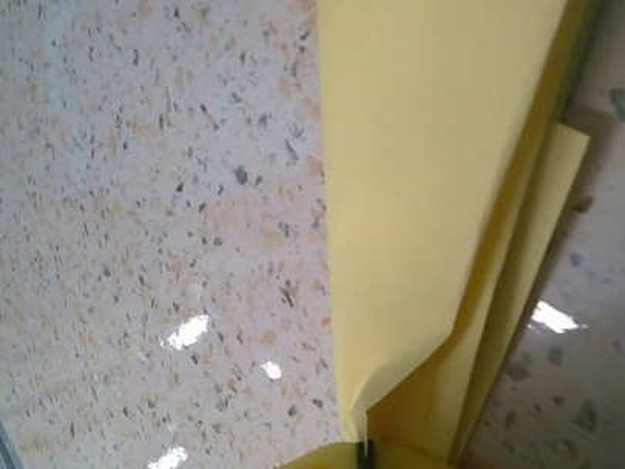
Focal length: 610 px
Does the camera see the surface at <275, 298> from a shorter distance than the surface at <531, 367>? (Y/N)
N
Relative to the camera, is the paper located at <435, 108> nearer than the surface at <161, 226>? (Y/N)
Y
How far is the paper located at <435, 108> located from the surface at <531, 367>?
around 0.034 m
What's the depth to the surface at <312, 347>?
around 0.105 m
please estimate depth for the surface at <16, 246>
around 0.226 m
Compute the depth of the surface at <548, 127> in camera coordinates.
around 0.066 m
